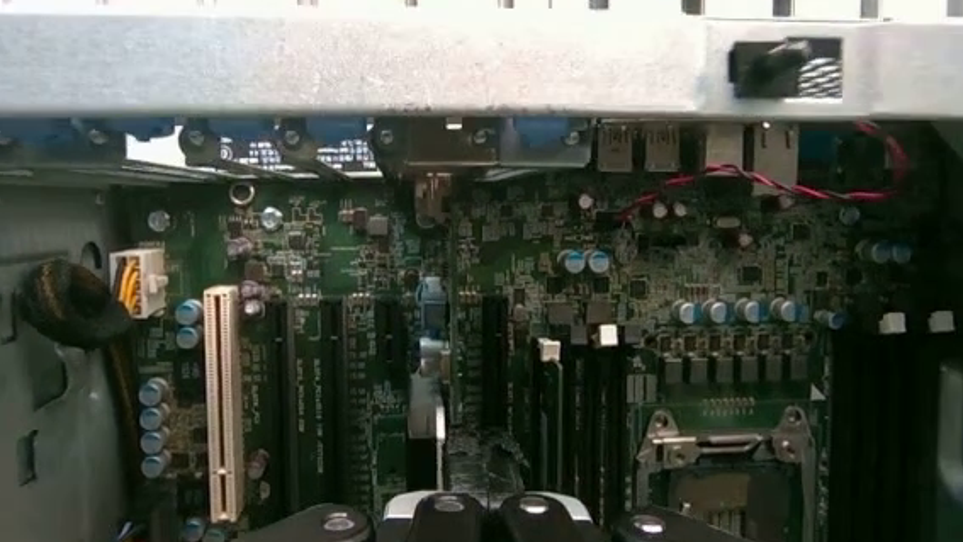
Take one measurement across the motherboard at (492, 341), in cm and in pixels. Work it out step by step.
Actual size ≈ 27.4 cm
Endpoints: (138, 339), (831, 344)
Apparent size = √((831 − 138)² + (344 − 339)²) = 693 px
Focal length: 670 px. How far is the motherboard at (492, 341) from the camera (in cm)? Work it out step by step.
Depth = focal length × actual size ÷ apparent size = 670 × 27.4 ÷ 693 = 26.5 cm
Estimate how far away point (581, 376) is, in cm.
25.9
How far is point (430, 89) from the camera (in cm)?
10.5
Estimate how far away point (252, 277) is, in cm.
25.2
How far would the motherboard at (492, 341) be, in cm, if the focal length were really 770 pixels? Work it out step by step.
Depth = focal length × actual size ÷ apparent size = 770 × 27.4 ÷ 693 = 30.4 cm
